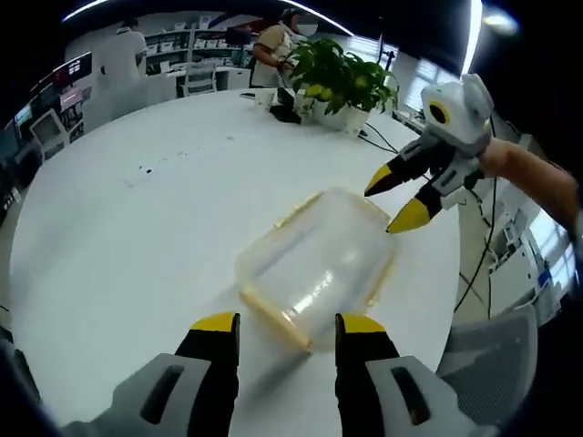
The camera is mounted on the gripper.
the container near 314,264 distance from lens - 9.4 inches
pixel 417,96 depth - 125.3 inches
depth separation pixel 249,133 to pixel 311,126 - 4.9 inches
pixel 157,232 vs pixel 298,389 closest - Pixel 298,389
